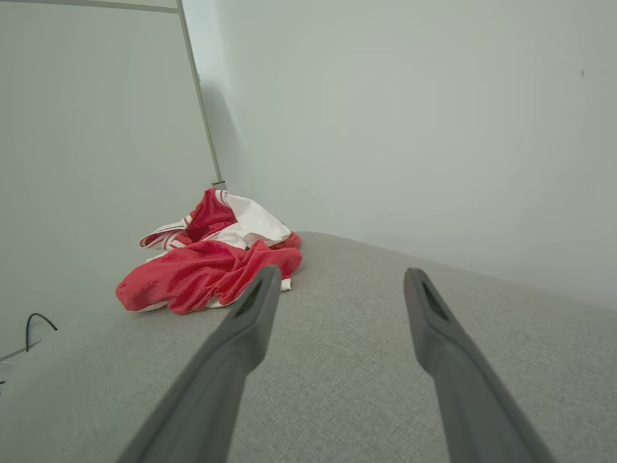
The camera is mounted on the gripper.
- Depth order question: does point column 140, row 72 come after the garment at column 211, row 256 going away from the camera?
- Yes.
